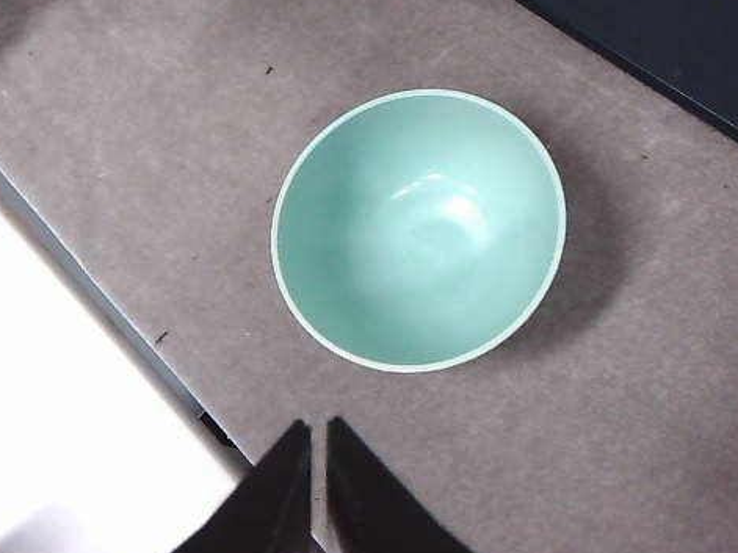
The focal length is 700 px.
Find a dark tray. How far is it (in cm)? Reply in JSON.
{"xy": [679, 11], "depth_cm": 32.4}
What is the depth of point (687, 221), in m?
0.30
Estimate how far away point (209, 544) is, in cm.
8.2
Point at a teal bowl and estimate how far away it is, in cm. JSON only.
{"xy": [420, 231], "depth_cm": 34.0}
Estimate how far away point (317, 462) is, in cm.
32.9
